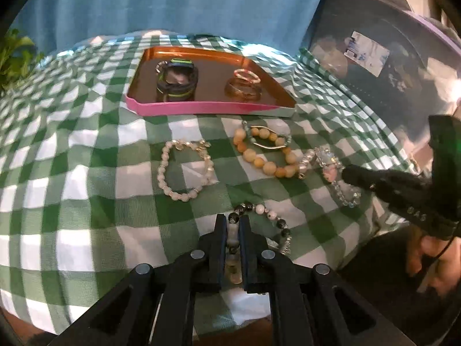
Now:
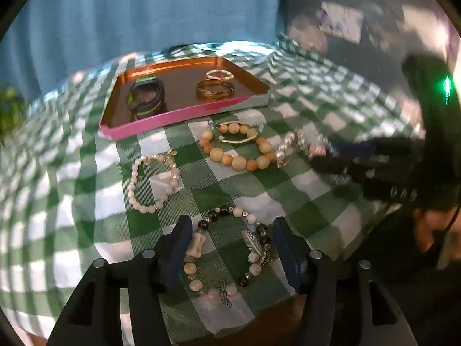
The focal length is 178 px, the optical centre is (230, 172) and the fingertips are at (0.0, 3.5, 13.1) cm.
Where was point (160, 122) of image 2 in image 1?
[192, 109]
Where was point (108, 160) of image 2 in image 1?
[133, 136]
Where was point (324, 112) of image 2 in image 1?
[338, 136]
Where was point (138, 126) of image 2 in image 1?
[169, 107]
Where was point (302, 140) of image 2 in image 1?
[321, 159]
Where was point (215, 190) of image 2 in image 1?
[247, 189]
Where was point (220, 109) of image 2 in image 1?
[251, 111]
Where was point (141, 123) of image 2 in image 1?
[173, 105]
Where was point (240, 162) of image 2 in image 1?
[270, 168]
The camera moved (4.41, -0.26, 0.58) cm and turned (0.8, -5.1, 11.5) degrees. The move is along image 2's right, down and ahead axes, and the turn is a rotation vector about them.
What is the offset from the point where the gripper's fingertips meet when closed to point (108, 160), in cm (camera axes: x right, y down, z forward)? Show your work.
Match in image 1: (133, 136)
Lens distortion: too large to triangulate
Depth by eye ≈ 15.7 cm
Right of the camera ≈ -13.1 cm
Down from the camera ≈ -1.3 cm
Offset = (right, down, depth) − fingertips = (-13.1, -1.3, 15.7) − (0.0, 3.5, 13.1) = (-13.1, -4.8, 2.6) cm
If I closed now, would that point be between the fingertips? no
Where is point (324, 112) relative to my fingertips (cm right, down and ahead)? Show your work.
Match in image 1: (338, 136)
Lens distortion: too large to triangulate
Depth by eye ≈ 23.7 cm
Right of the camera ≈ 14.4 cm
Down from the camera ≈ -9.3 cm
Offset = (right, down, depth) − fingertips = (14.4, -9.3, 23.7) − (0.0, 3.5, 13.1) = (14.4, -12.8, 10.6) cm
If I closed now, would that point be between the fingertips? no
